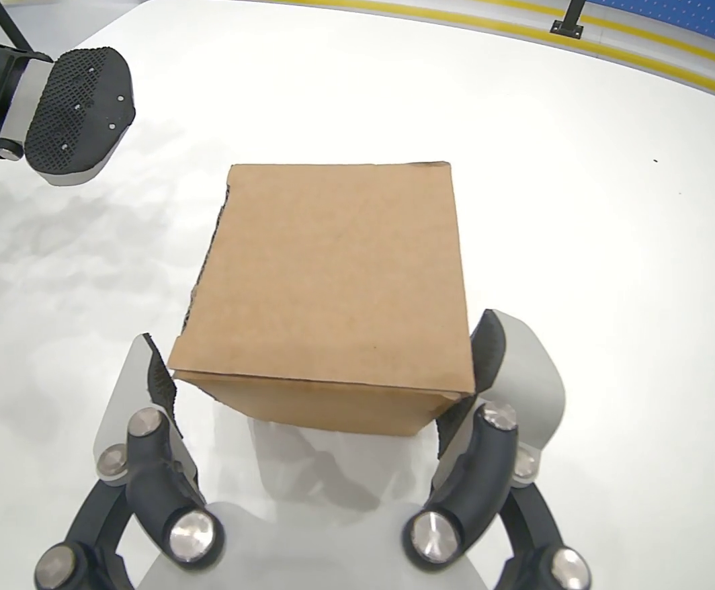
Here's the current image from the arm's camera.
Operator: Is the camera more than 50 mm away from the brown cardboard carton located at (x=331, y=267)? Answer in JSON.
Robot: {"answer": true}
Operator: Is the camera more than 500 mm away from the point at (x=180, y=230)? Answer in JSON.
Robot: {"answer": false}
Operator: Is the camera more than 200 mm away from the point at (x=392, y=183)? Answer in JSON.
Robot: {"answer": false}
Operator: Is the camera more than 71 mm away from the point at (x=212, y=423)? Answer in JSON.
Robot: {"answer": true}
